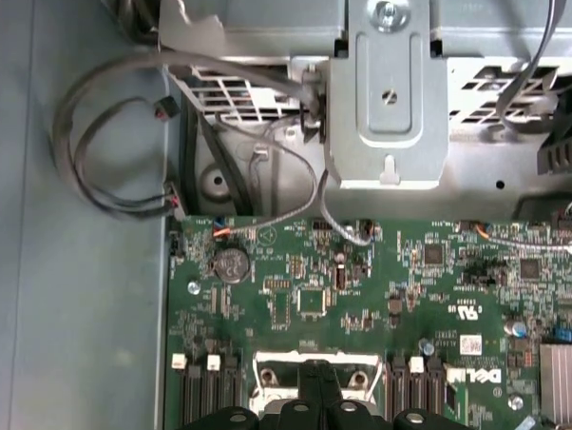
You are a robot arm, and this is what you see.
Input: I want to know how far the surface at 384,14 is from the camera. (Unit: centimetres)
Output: 15.6
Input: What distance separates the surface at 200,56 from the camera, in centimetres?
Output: 14.1
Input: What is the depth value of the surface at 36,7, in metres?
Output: 0.122
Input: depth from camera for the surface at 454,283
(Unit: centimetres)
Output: 22.6
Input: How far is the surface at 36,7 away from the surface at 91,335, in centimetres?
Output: 12.1
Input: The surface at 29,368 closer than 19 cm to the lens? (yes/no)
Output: Yes.
